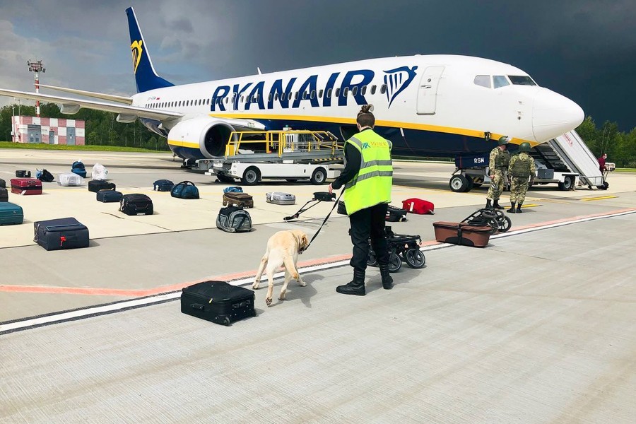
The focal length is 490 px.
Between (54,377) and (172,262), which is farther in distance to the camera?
(172,262)

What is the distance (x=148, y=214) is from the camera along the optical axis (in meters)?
9.52

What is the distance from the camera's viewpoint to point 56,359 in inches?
130

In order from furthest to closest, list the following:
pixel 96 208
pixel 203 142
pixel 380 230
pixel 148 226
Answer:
pixel 203 142, pixel 96 208, pixel 148 226, pixel 380 230

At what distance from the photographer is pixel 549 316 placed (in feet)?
15.0

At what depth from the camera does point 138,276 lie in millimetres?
5363

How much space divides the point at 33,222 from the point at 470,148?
11.9 m

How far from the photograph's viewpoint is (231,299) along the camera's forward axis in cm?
409

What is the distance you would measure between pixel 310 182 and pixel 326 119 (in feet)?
8.26

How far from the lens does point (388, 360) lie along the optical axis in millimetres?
3510

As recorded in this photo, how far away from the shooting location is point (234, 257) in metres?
6.45

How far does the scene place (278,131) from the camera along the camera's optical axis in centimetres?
1858

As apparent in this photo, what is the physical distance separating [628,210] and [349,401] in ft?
44.9

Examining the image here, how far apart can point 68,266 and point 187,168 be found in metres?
20.0

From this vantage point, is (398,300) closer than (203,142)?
Yes

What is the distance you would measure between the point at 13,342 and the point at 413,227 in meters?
7.09

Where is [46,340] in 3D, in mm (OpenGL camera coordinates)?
(-1988, -941, -3611)

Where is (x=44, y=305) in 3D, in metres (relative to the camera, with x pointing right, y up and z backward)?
(-2.40, -0.82, -4.32)

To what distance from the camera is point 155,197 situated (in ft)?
40.0

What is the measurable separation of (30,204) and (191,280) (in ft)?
22.0

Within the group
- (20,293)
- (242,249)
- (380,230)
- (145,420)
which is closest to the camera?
(145,420)

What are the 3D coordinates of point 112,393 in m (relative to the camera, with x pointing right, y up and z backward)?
(-1.21, -1.07, -2.90)
